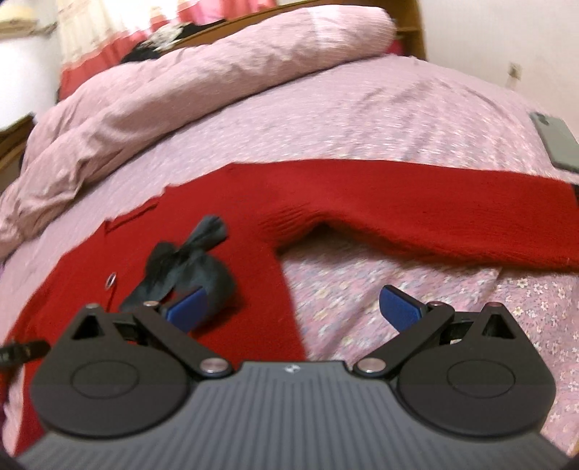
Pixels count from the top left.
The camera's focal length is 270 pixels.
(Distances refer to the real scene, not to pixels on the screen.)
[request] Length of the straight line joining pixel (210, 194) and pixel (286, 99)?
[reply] Close to 0.346 m.
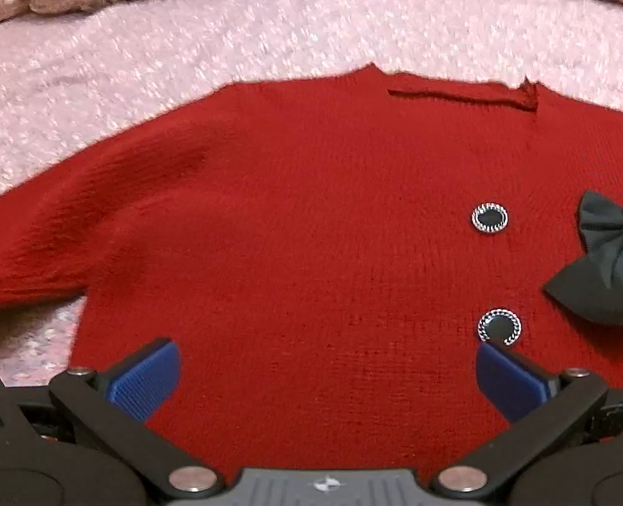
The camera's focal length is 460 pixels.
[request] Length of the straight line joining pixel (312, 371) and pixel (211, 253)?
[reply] Close to 0.087 m.
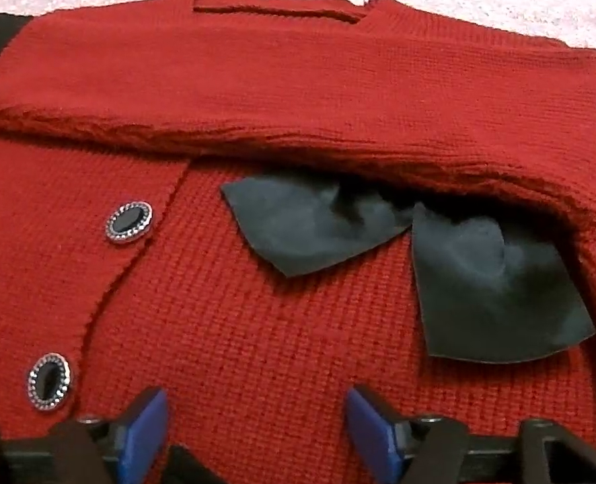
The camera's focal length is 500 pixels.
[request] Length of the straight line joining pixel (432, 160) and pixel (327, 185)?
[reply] Close to 0.046 m.
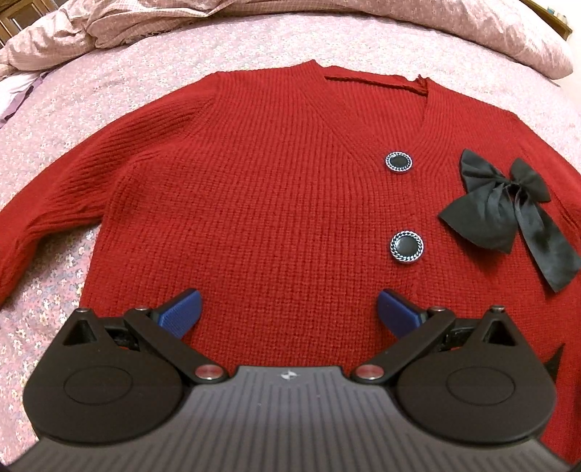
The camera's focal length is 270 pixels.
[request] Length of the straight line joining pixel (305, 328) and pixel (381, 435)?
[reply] Close to 0.103 m.
